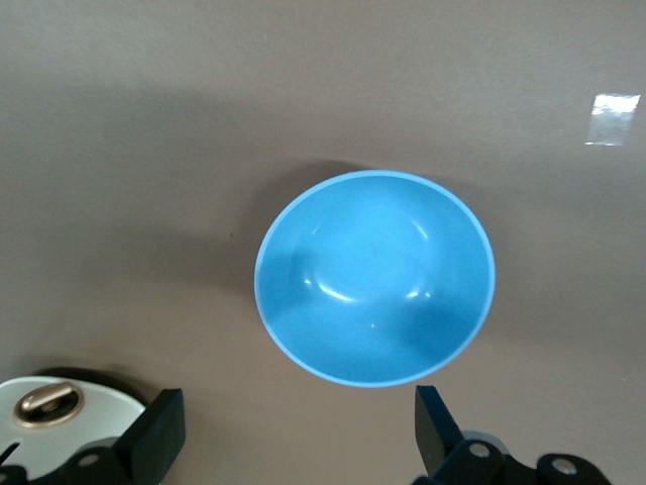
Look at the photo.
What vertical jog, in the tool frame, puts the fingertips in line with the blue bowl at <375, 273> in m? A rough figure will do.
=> Just 0.03 m up.
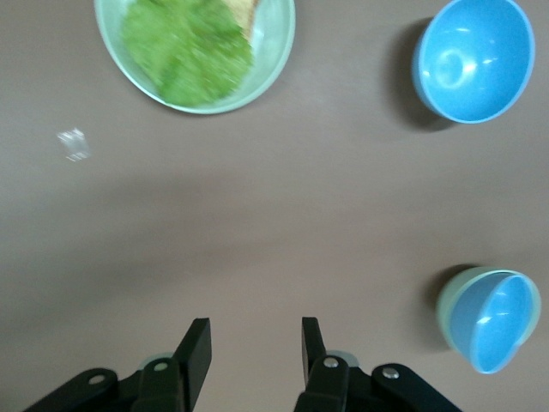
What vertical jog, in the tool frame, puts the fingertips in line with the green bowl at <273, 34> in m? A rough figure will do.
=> Just 0.24 m up.
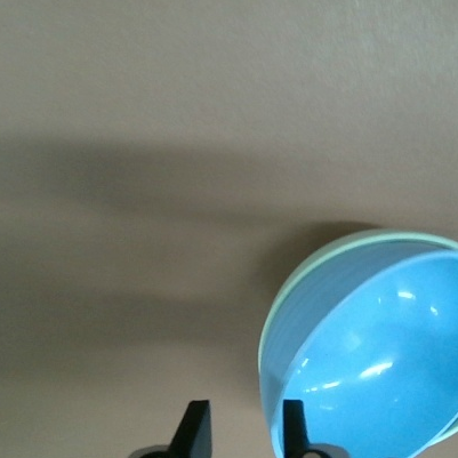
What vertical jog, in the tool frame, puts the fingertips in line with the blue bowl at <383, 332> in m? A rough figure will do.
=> Just 0.01 m up.
